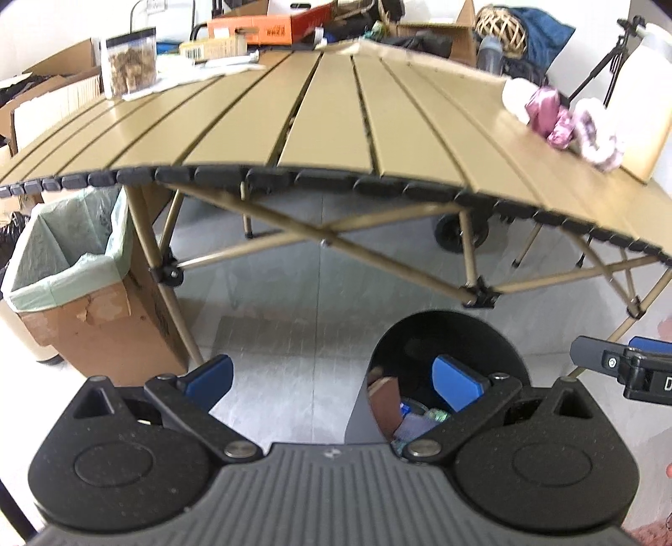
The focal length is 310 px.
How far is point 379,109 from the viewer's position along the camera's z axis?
0.260 meters

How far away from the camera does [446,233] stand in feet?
2.836

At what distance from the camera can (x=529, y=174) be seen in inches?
8.22

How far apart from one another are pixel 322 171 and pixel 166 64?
0.461 meters

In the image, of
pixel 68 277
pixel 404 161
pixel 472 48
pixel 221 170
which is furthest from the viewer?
pixel 472 48

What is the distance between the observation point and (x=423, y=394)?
0.543 meters

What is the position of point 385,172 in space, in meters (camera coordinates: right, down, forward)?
(0.029, -0.062, 0.172)

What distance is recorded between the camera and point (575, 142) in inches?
12.08

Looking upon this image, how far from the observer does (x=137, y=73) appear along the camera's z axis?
29.3 centimetres

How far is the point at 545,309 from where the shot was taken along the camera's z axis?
0.780 metres

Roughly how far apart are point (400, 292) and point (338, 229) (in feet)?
1.650

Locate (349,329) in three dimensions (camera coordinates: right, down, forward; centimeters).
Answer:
(3.3, 10.9, 68.9)

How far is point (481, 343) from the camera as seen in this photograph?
0.403 m

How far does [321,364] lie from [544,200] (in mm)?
531

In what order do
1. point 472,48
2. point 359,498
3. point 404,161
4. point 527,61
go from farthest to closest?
point 527,61 → point 472,48 → point 404,161 → point 359,498

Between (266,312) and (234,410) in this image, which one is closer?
(234,410)

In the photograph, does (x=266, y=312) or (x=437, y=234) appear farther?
(x=437, y=234)

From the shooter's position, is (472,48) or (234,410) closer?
(234,410)

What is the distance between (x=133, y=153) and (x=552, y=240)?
132.1cm

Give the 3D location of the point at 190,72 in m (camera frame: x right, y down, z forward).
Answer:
(-0.220, -0.319, 0.365)

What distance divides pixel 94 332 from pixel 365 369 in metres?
0.514

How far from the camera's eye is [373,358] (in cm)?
34.3

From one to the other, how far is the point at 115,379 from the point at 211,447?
1.970 feet
